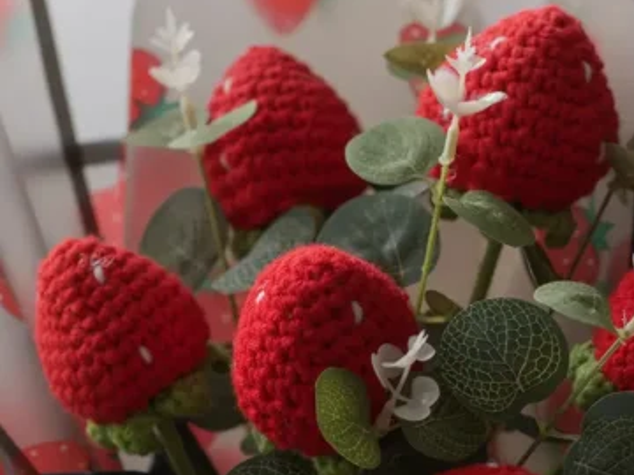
less depth (the round green leaf at <627, 458> vs the small white blossom at <175, 57>) = The round green leaf
the small white blossom at <175, 57> measured width = 15 millimetres
the small white blossom at <175, 57> real-world length = 26 millimetres
true distance the round green leaf at <627, 458> to the small white blossom at <175, 57> = 179 millimetres
